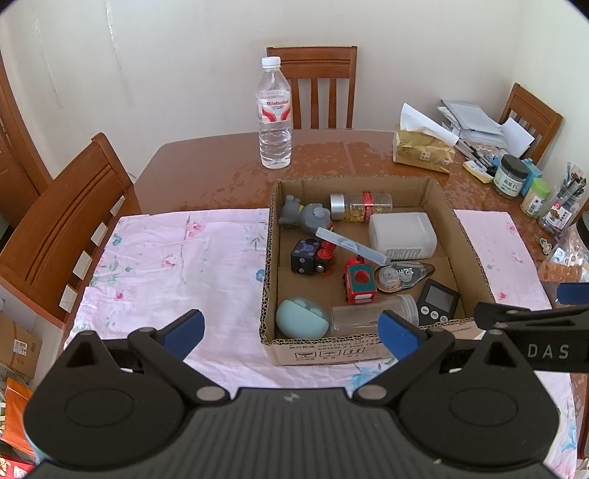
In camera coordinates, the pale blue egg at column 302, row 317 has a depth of 0.290 m.
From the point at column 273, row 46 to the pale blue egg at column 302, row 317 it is 1.170 m.
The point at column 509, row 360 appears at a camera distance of 0.063 m.
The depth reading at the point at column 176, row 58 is 0.963 m.
